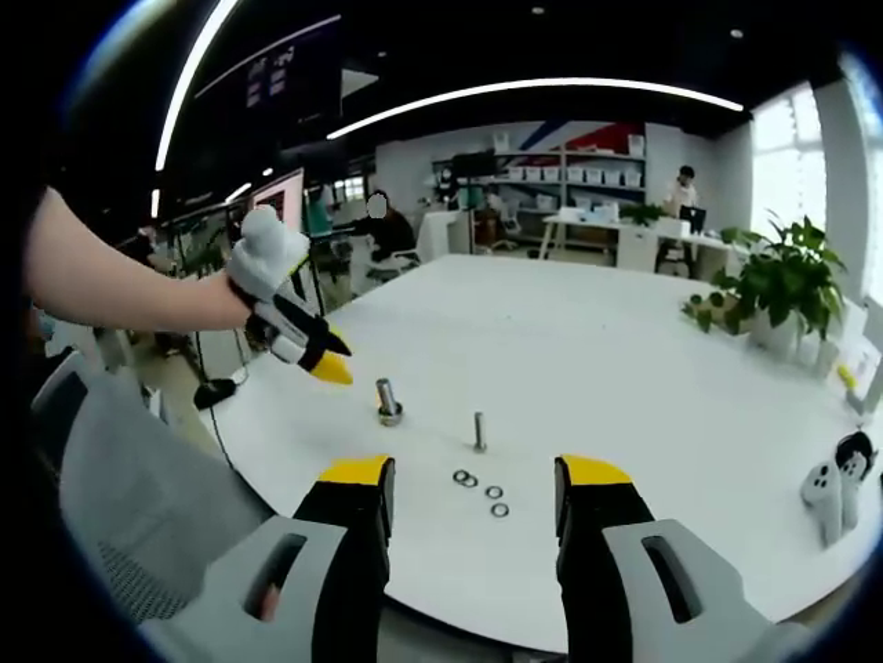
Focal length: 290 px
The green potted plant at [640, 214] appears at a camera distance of 263.1 centimetres.
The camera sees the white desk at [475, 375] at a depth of 48.0 centimetres.
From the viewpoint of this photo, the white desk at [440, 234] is 380.2 centimetres away.
